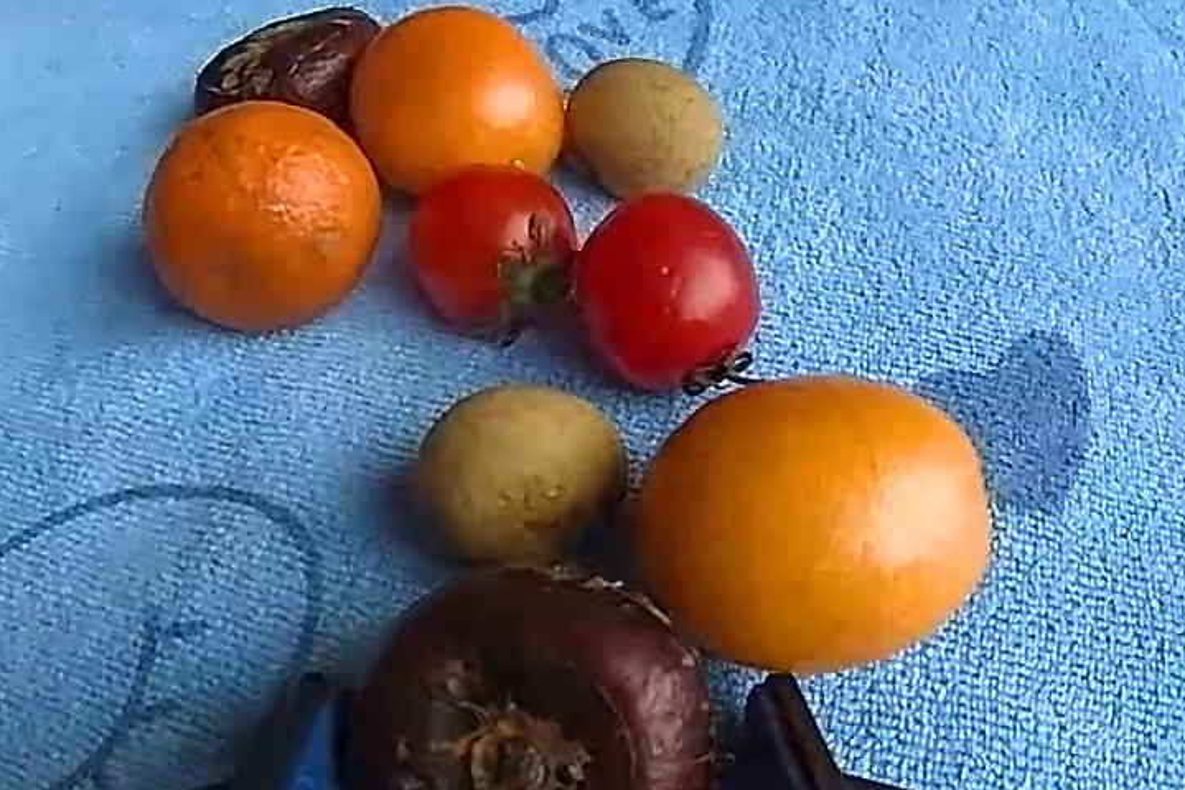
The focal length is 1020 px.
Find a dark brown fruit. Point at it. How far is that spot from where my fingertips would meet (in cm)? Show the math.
Where the fingertips would meet: at (547, 726), depth: about 12.9 cm
Dark brown fruit: at (528, 724), depth: about 10.3 cm
Forward = object depth - fingertip depth = 10.3 - 12.9 = -2.6 cm
Right of the fingertips: about -0.2 cm
Down from the fingertips: about -0.8 cm
Total distance = sqrt(forward^2 + right^2 + down^2) = sqrt((-2.6)^2 + (-0.2)^2 + (-0.8)^2) = 2.7 cm
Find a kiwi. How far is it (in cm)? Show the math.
Pixel: (646, 129)
Edge pixels: (567, 128), (722, 128)
Apparent size = 722 - 567 = 155 px
Actual size: about 2.8 cm
Depth = focal length * actual size / apparent size = 1020 * 2.8 / 155 = 18.4 cm
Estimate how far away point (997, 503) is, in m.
0.139
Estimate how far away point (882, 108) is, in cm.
19.3
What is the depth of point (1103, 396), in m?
0.148
